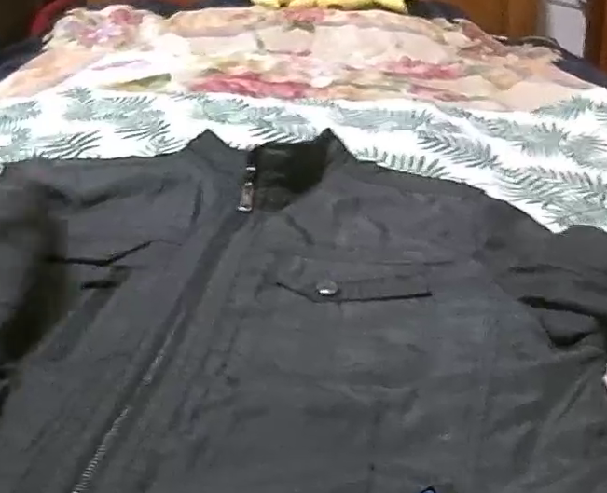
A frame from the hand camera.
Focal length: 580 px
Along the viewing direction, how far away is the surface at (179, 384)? 0.309 meters
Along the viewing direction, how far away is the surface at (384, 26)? 1.415 meters
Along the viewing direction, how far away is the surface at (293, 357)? 0.334 meters
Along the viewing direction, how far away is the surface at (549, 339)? 0.342 meters
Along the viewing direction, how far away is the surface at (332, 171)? 0.563 meters
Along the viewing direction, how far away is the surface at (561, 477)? 0.250 meters
